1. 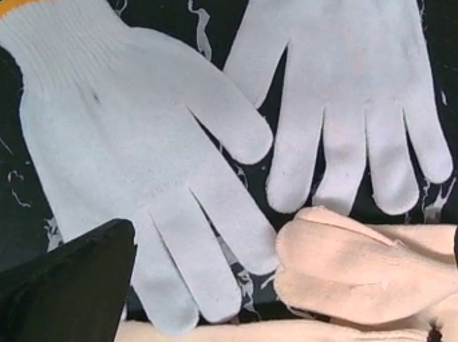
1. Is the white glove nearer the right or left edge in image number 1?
Right
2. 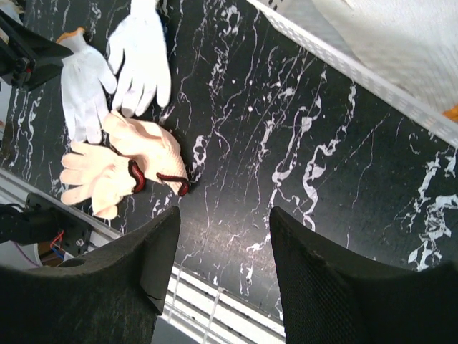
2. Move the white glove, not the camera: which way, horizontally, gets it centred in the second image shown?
Right
